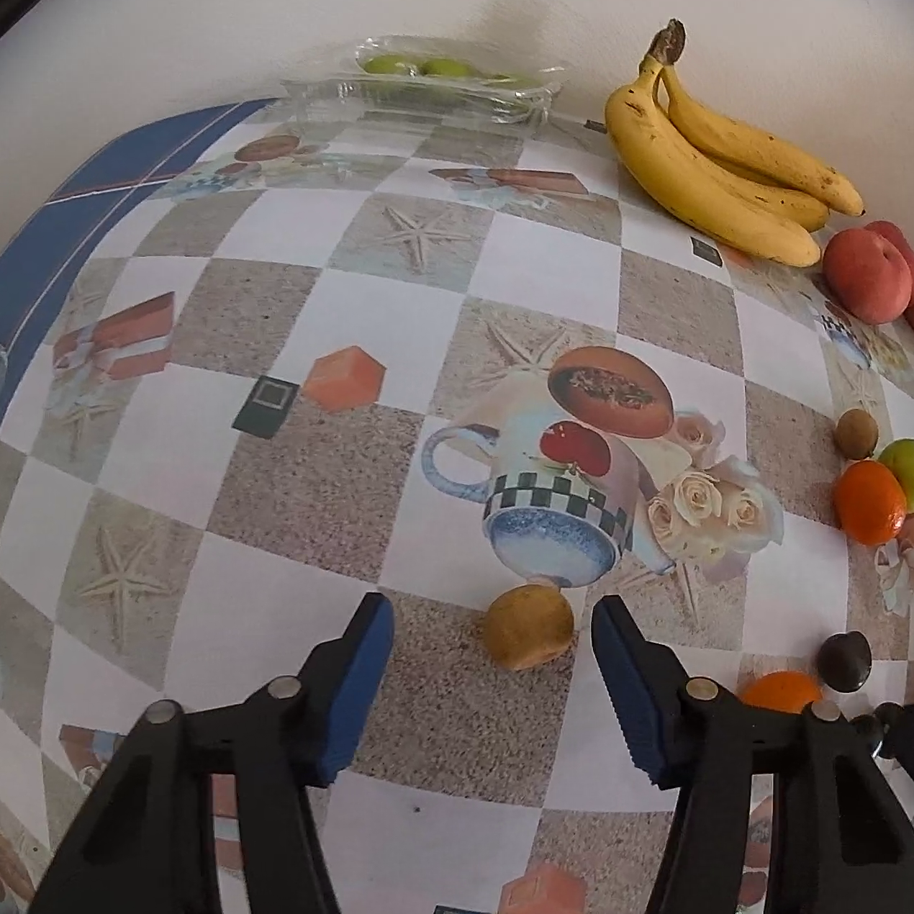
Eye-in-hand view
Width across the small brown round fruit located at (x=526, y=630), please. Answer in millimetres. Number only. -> 26
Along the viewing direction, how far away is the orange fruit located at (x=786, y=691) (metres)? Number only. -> 0.109
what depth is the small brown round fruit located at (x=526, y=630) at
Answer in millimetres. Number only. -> 113
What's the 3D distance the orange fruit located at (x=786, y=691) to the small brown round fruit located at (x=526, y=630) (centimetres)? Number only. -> 9.3
